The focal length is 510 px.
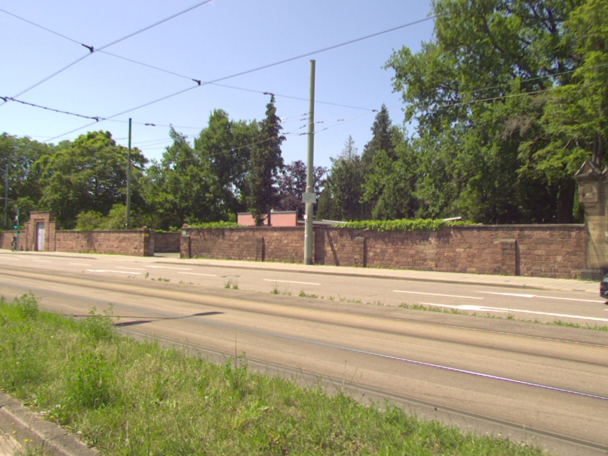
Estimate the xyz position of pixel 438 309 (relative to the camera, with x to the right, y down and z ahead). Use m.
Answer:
(3.03, 1.78, 11.37)

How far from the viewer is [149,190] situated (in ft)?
208

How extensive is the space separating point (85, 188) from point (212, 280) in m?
46.3

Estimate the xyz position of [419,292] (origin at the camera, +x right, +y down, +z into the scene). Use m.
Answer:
(3.44, 1.87, 15.10)

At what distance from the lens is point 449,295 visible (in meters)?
14.4

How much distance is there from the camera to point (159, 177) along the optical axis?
63106mm

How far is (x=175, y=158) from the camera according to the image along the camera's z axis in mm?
62454

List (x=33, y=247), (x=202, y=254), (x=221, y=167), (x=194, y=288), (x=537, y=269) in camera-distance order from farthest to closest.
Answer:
(x=221, y=167)
(x=33, y=247)
(x=202, y=254)
(x=537, y=269)
(x=194, y=288)

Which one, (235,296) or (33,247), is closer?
(235,296)

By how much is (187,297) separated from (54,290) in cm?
442

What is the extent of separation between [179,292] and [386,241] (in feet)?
37.3

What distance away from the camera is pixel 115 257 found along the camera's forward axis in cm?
3691

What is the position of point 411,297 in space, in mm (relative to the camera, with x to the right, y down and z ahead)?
(2979, 1862, 14028)

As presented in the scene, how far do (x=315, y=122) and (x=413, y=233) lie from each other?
7933 millimetres

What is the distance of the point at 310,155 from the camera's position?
1043 inches

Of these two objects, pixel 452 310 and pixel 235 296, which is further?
pixel 235 296

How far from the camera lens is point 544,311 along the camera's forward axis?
37.4ft

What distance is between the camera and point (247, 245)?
1201 inches

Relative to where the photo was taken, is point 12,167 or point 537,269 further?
point 12,167

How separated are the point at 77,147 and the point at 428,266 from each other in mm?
48984

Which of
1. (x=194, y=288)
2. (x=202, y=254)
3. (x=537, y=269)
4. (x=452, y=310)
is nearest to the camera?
(x=452, y=310)

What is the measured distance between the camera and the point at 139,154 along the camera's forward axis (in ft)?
224

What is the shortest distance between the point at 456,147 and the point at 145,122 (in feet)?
49.2
